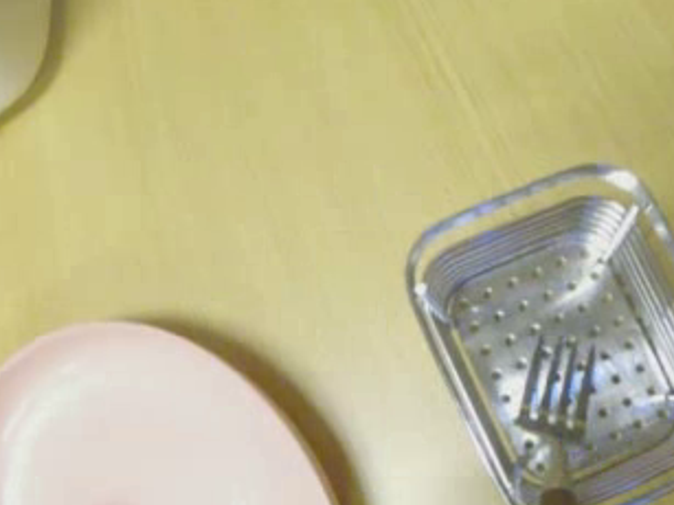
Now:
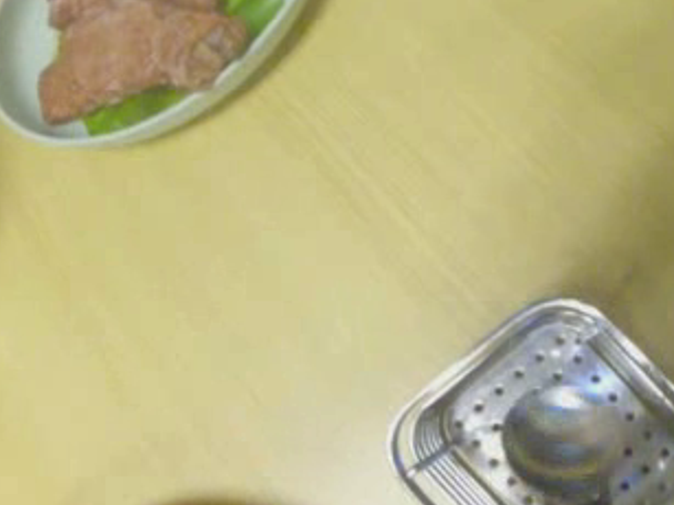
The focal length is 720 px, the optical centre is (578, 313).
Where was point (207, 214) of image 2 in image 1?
[291, 64]
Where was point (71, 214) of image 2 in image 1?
[162, 29]
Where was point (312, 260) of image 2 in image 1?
[373, 126]
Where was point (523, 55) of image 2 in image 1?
[627, 6]
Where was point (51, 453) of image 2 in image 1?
[48, 244]
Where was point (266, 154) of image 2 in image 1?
[366, 28]
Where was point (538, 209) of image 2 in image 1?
[596, 136]
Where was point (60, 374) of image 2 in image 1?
[90, 173]
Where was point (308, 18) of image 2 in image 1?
out of view
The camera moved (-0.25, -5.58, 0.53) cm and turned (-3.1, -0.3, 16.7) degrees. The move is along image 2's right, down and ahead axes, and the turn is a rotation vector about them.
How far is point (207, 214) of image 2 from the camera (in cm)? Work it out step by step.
In image 1: (291, 64)
Lens distortion: too large to triangulate
Estimated depth ≈ 29.6 cm
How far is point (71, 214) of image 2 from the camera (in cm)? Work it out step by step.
In image 1: (162, 29)
Lens distortion: too large to triangulate
Estimated depth ≈ 28.9 cm
